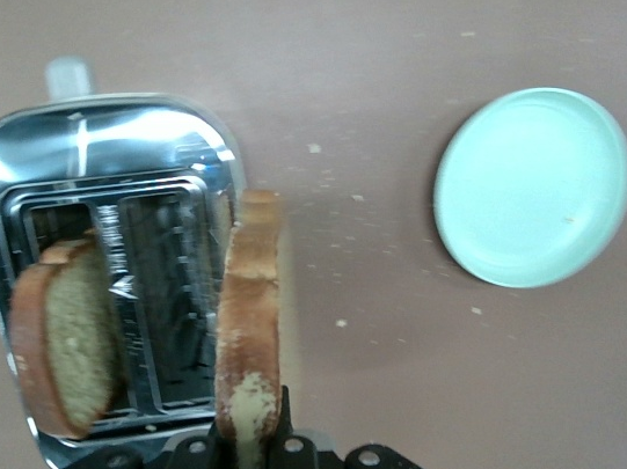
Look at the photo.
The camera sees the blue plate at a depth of 0.462 m.
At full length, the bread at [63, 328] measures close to 0.109 m.
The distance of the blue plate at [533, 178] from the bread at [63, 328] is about 0.451 m.
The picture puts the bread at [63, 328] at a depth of 0.240 m.
